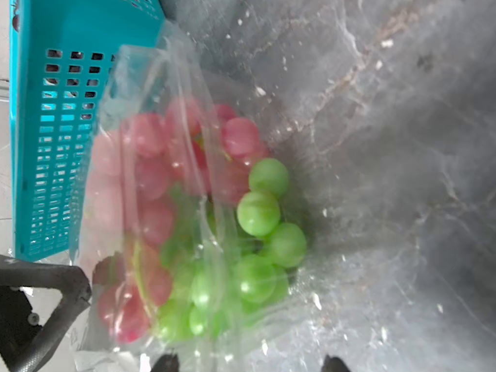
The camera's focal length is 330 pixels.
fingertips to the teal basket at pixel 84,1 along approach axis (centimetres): 16.9
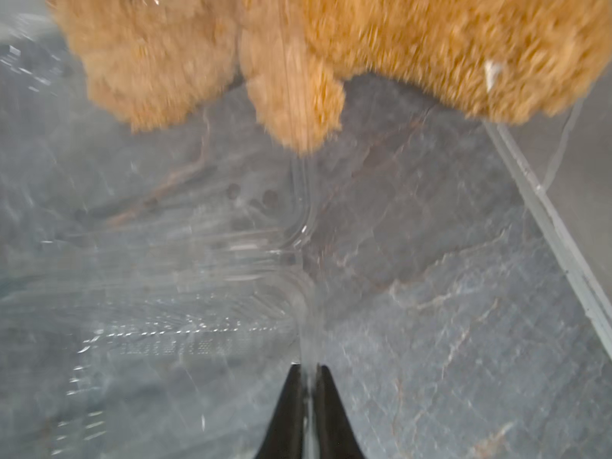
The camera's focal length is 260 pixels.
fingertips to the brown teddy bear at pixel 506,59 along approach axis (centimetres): 8.9
